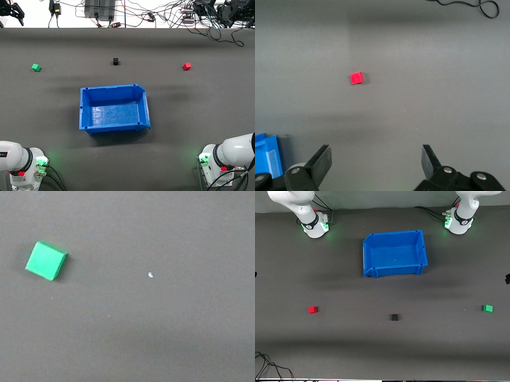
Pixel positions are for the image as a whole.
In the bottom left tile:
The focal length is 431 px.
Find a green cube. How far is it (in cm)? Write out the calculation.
Pixel: (46, 260)
Opposite edges: (30, 253), (61, 268)
Size in the image = sqrt((61 - 30)^2 + (268 - 253)^2) = 34 px
Physical size: about 4.2 cm
Depth = focal length * physical size / size in the image = 431 * 4.2 / 34 = 53.2 cm
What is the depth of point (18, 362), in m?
0.57
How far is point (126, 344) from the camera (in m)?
0.56
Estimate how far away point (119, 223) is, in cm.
53.2
